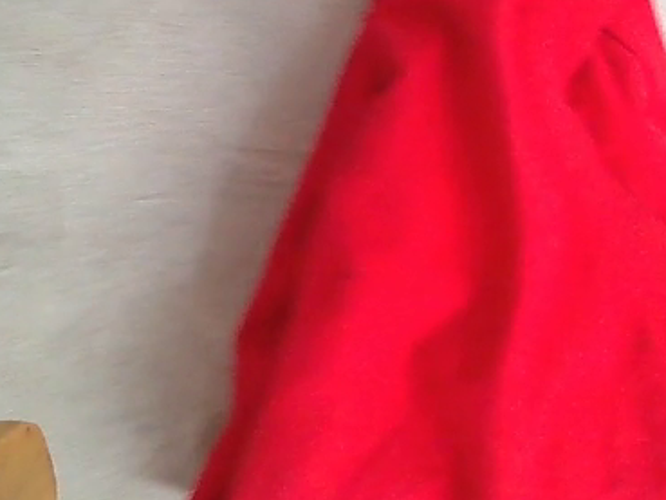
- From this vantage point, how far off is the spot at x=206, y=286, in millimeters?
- About 174 millimeters.
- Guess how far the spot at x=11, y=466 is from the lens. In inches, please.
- 3.6 inches.
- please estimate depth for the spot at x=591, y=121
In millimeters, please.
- Maybe 180 millimeters.
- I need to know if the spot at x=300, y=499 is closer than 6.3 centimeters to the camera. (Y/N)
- N.
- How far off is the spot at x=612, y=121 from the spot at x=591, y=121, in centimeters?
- That's roughly 0.7 centimeters.
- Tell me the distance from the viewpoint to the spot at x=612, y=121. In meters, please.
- Approximately 0.183 meters.
